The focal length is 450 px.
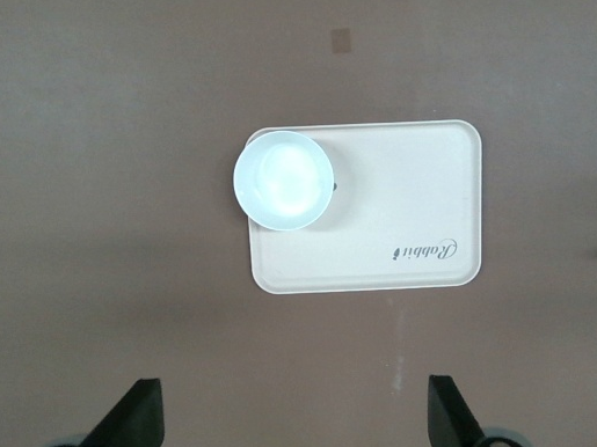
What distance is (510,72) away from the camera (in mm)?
554

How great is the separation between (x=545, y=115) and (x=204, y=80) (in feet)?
1.450

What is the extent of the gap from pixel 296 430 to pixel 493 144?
479mm

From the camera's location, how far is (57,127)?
0.595 metres

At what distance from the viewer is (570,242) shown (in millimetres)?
583

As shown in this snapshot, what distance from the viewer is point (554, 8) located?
1.767 ft

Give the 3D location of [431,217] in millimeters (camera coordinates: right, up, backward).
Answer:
(177, 9, -586)

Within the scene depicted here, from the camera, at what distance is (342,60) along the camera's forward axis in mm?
563

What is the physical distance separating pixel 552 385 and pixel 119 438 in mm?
661

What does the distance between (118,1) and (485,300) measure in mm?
614

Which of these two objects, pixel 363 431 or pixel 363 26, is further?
pixel 363 431

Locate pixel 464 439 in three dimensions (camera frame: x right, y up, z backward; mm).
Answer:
(42, -55, -112)

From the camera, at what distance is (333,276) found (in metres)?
0.605

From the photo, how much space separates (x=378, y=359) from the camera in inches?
24.43

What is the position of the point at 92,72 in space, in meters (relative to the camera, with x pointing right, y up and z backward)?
(-0.262, 0.193, -0.581)

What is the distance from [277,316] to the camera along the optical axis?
24.35 inches

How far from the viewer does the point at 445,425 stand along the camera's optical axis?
0.125 meters

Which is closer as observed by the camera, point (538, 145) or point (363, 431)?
point (538, 145)

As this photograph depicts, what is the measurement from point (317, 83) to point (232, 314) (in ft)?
1.072

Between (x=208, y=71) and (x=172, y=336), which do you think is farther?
(x=172, y=336)

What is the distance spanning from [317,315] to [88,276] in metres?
0.313
